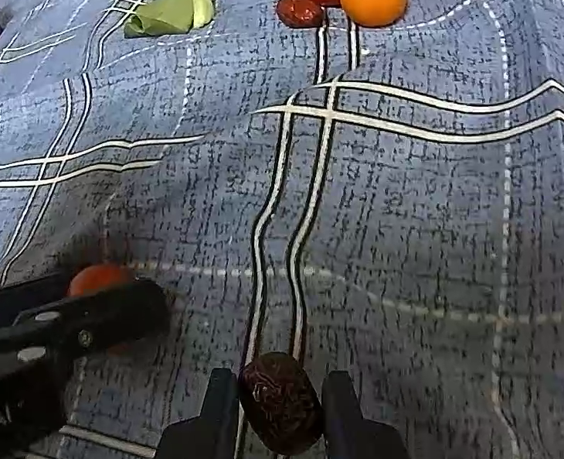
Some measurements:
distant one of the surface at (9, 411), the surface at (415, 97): surface at (415, 97)
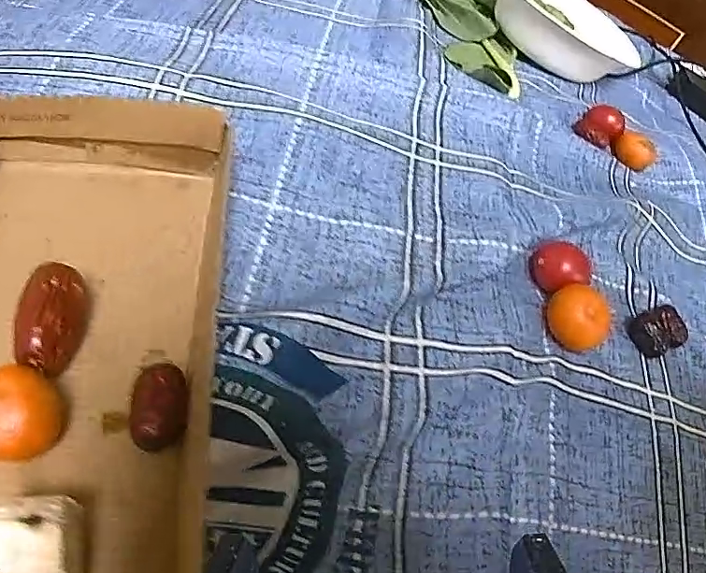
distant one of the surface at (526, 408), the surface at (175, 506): surface at (526, 408)
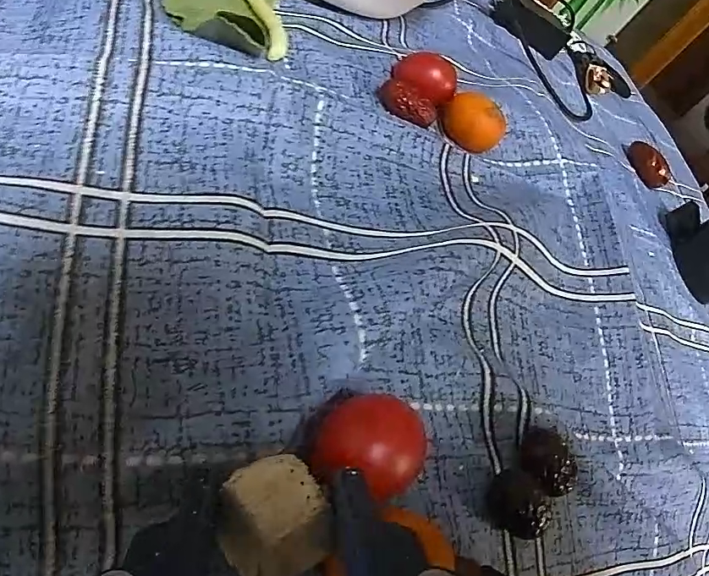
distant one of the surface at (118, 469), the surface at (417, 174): surface at (417, 174)
